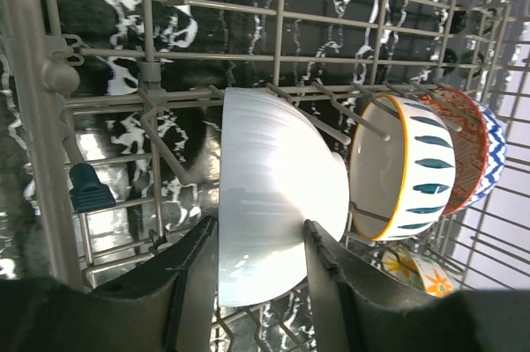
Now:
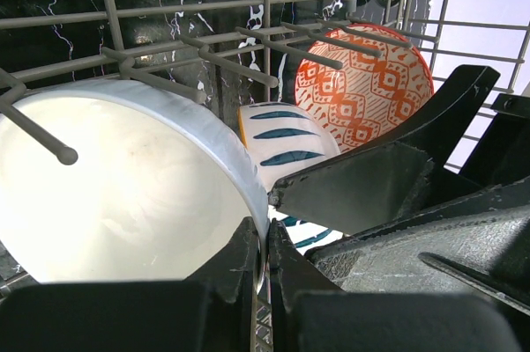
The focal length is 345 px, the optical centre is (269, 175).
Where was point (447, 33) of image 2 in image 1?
[524, 105]
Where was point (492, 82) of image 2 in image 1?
moved
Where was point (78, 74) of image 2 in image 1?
hidden
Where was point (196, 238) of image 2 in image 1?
hidden
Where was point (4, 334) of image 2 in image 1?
on the gripper
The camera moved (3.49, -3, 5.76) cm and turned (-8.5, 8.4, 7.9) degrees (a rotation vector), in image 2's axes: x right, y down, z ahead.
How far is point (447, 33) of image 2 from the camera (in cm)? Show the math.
Same point in image 1: (524, 105)
Lens distortion: small
Corrected for the turn = (524, 105) rotated by (8.5, -8.4, -7.9) degrees = (448, 28)
Shift in y = 28 - 33 = -5 px, too small to triangulate
Depth ≈ 60.0 cm
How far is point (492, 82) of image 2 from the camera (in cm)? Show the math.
Same point in image 1: it moved, so can't triangulate
Depth ≈ 16.2 cm
